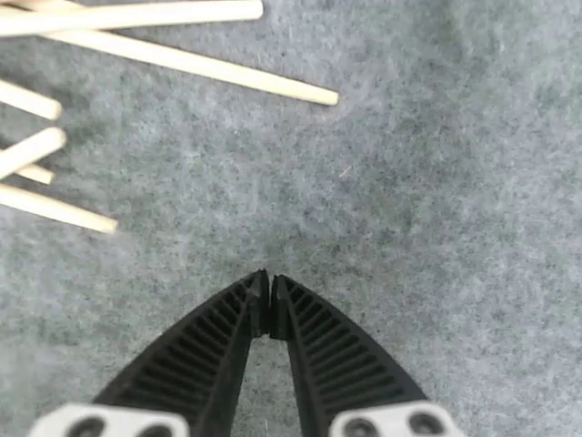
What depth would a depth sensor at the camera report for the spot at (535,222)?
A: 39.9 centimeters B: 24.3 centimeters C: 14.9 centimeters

C

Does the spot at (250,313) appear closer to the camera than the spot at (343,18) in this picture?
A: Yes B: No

A

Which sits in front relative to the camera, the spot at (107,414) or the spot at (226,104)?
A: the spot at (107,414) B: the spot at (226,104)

A

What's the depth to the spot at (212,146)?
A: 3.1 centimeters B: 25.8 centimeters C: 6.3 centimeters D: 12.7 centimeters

D

